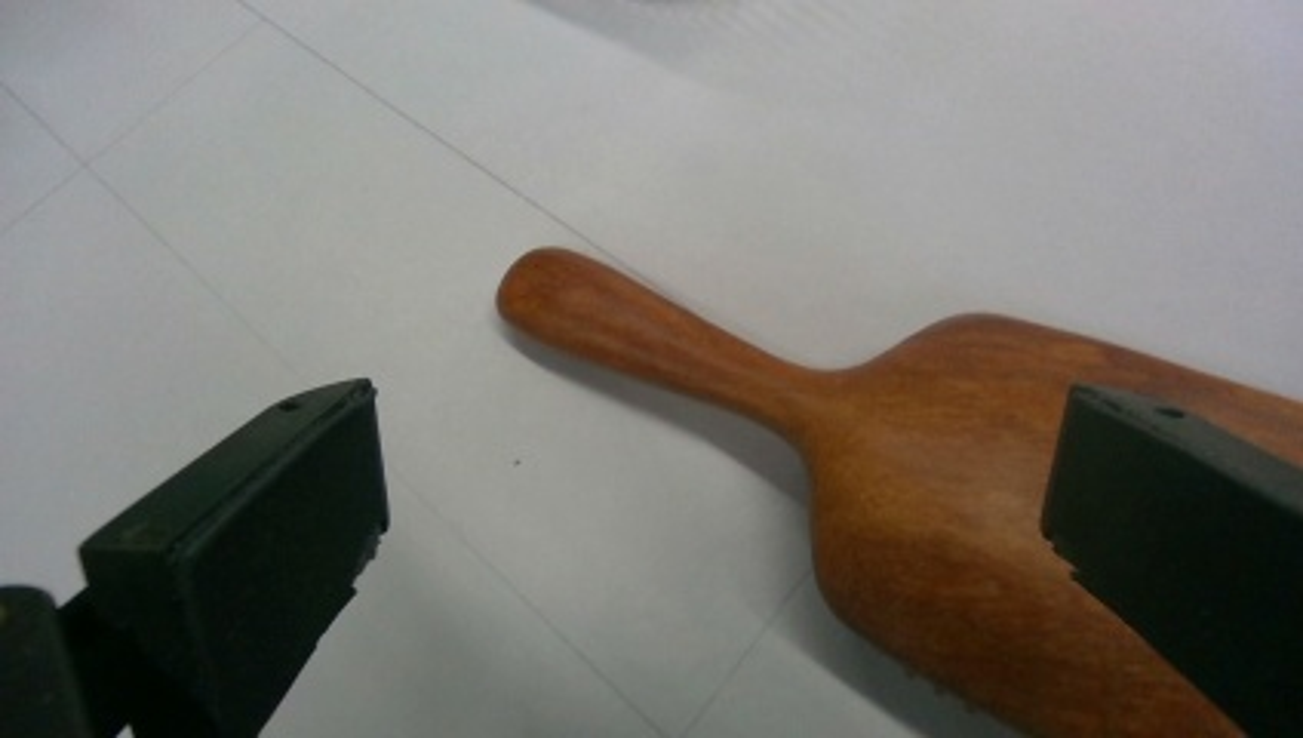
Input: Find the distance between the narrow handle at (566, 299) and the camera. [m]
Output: Approximately 0.185 m.
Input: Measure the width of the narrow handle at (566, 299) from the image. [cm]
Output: Approximately 2.2 cm.
